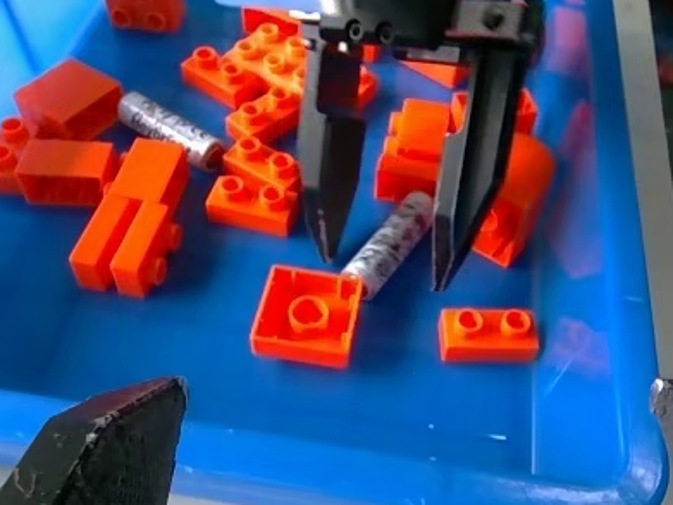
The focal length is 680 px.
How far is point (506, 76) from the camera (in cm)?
18.7
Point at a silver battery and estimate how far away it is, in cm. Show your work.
Pixel: (147, 118)
Edges: (121, 102), (221, 160)
Apparent span = √((221 - 121)² + (160 - 102)²) = 116 px
Physical span ≈ 4.5 cm
Depth = focal length · physical span / apparent span = 680 · 4.5 / 116 = 26.4 cm
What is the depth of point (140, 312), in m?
0.222
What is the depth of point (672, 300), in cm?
23.9
